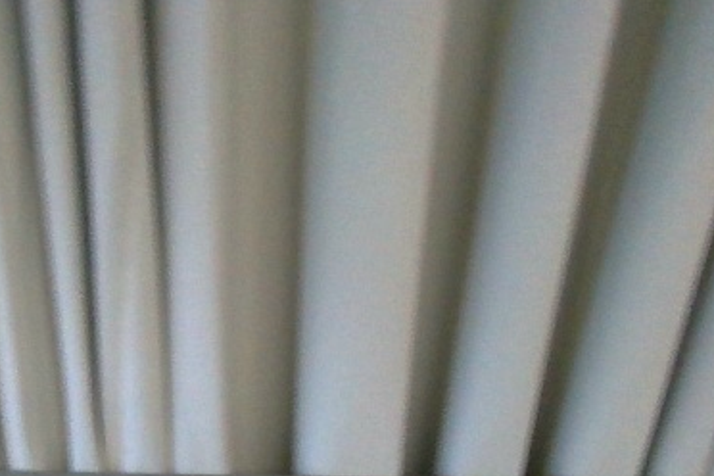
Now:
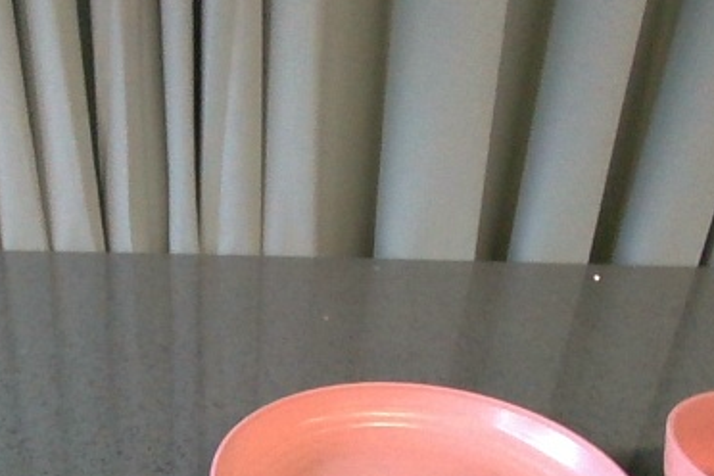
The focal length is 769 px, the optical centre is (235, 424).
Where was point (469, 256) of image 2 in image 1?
[393, 471]
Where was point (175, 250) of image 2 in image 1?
[76, 467]
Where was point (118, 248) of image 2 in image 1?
[13, 464]
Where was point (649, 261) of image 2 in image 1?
[587, 475]
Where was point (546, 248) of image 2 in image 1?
[476, 461]
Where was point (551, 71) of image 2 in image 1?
[474, 289]
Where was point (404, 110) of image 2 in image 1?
[317, 327]
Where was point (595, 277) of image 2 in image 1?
out of view
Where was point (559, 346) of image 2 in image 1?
out of view
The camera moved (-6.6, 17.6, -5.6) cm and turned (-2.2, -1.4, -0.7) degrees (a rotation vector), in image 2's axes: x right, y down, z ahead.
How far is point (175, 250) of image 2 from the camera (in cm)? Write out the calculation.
Match in image 1: (76, 467)
Lens distortion: small
With the camera's turn undone = (76, 467) rotated by (2.2, 1.4, 0.7) degrees = (95, 435)
Shift in y = 435 - 250 = 185 px
Pixels from centre = 435 - 424 = 11 px
Depth = (focal length × move down - pixels from centre × move ahead) / shift = (769 × 17.6 - 11 × (-5.6)) / 185 = (13534.4 - (-61.6)) / 185 = 13596 / 185 = 73.5 cm
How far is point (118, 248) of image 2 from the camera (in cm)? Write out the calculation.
Match in image 1: (13, 464)
Lens distortion: small
With the camera's turn undone = (13, 464) rotated by (2.2, 1.4, 0.7) degrees = (33, 432)
Shift in y = 432 - 248 = 184 px
Pixels from centre = 432 - 424 = 8 px
Depth = (focal length × move down - pixels from centre × move ahead) / shift = (769 × 17.6 - 8 × (-5.6)) / 184 = (13534.4 - (-44.8)) / 184 = 13579.2 / 184 = 73.8 cm
